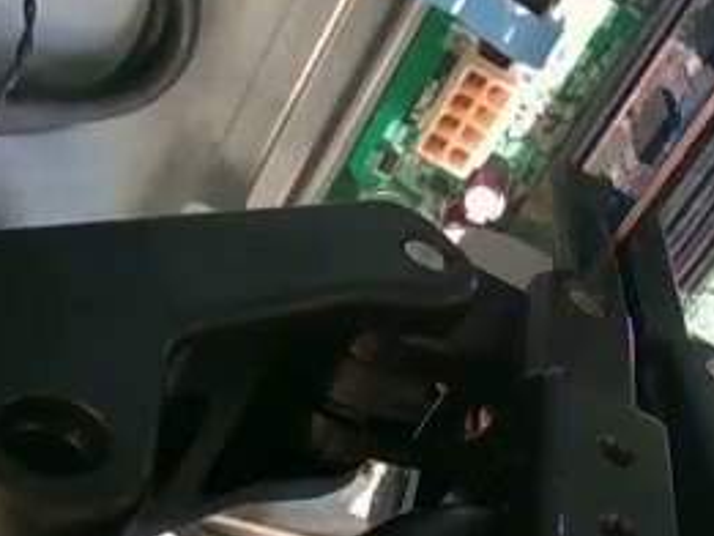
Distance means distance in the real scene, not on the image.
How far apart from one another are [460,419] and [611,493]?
1.16 inches

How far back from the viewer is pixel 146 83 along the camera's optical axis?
0.203 metres

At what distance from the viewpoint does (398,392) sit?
110 millimetres

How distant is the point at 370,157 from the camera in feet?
0.639

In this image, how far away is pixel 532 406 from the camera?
0.321ft

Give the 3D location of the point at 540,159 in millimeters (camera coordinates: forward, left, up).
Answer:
(185, -32, 19)

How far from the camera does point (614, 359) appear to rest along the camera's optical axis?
11.5 centimetres

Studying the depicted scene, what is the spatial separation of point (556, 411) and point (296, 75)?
12.3 cm

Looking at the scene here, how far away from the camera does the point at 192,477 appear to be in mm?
98

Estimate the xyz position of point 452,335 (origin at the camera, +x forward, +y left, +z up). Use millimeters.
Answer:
(112, -10, -7)

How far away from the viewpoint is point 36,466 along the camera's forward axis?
0.240ft

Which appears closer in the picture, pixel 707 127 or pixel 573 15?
pixel 707 127

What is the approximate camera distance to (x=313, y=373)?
10.5 centimetres

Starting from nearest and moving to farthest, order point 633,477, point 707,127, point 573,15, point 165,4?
1. point 633,477
2. point 707,127
3. point 573,15
4. point 165,4

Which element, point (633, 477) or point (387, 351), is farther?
point (387, 351)

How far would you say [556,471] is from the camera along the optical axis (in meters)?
0.084

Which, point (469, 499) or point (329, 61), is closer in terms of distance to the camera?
point (469, 499)

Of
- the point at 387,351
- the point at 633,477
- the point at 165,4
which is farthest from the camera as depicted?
the point at 165,4

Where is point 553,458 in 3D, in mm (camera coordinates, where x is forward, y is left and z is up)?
(86, -16, -15)

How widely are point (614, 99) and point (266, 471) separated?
9.9 cm

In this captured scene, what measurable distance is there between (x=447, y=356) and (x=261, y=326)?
26 mm
